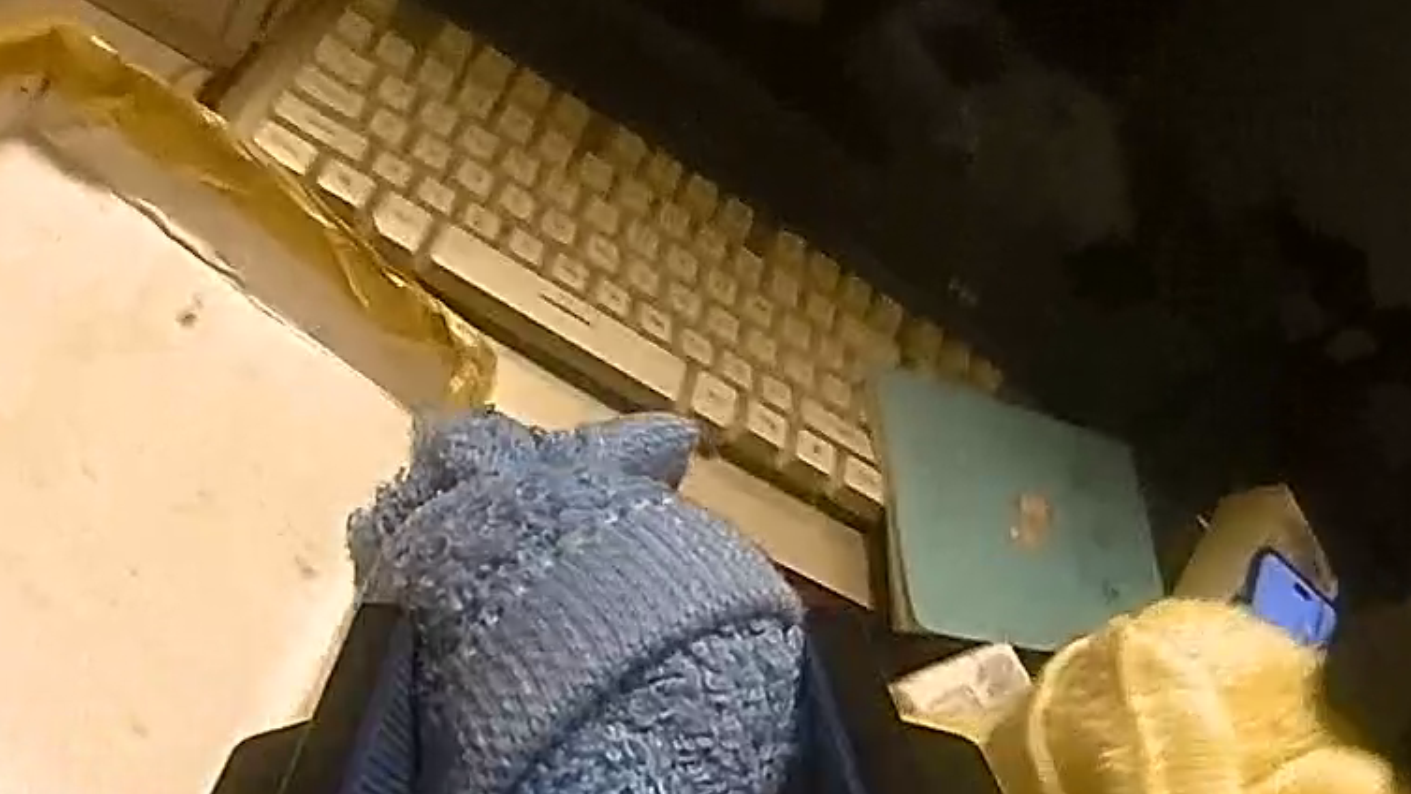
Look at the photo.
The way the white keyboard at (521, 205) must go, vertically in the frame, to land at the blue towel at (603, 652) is down.
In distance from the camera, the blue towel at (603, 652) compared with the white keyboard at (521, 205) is closer.
